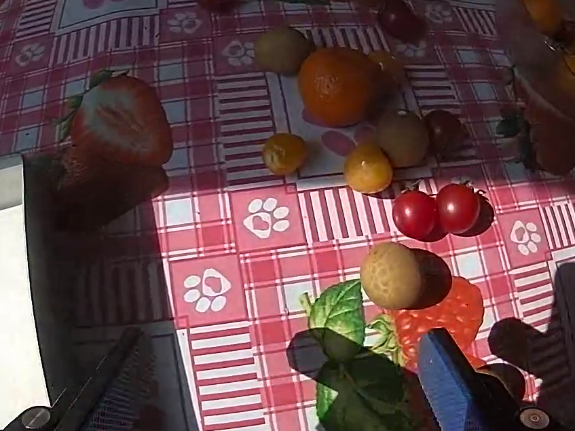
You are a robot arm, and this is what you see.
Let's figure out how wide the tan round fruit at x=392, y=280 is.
About 2.4 cm across.
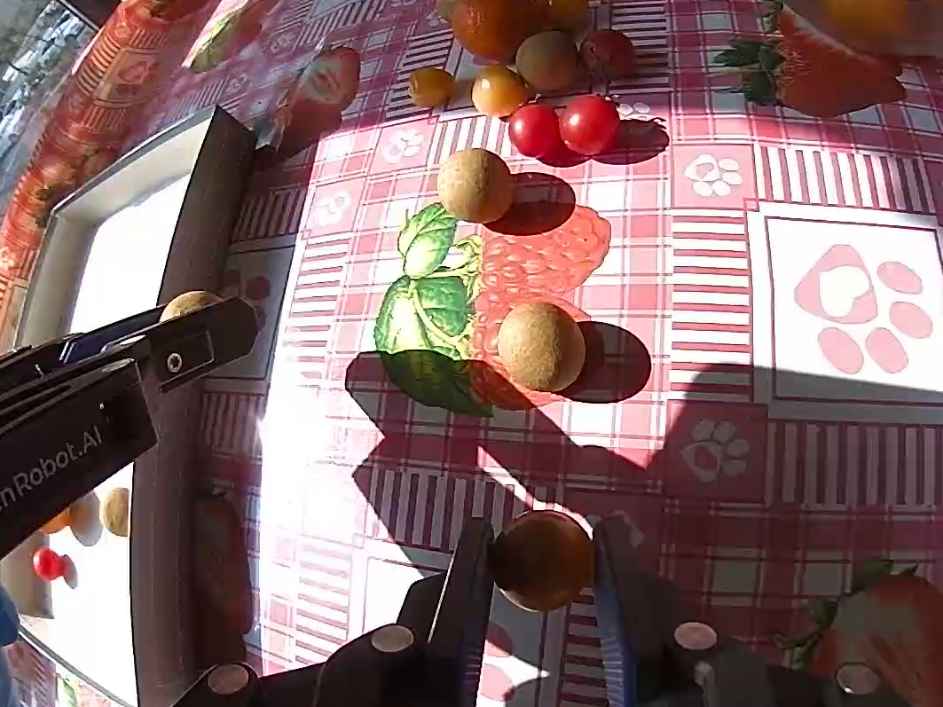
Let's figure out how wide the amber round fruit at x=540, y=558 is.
About 2.3 cm across.
